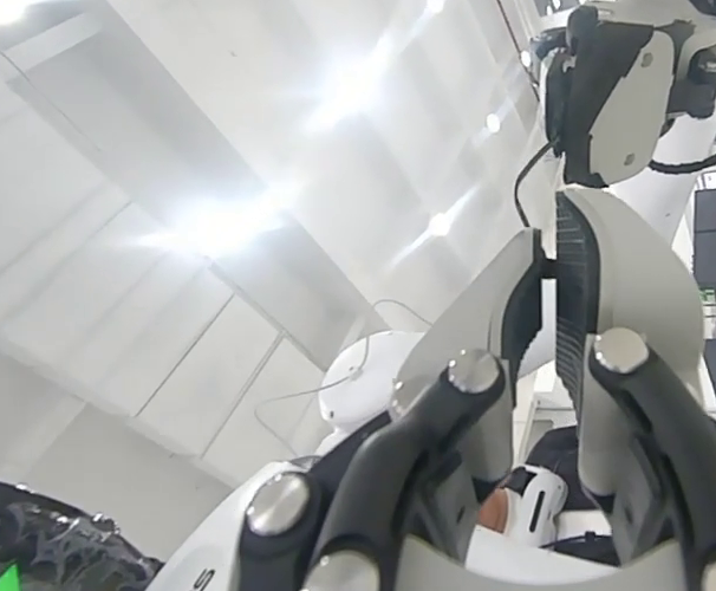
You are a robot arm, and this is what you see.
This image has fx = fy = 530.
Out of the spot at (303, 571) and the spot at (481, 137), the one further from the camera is the spot at (481, 137).
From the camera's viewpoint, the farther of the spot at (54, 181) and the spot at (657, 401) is the spot at (54, 181).
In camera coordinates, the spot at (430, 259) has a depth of 5.67 metres.
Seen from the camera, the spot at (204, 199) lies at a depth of 4.54 metres.
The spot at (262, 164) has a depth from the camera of 4.54 metres.
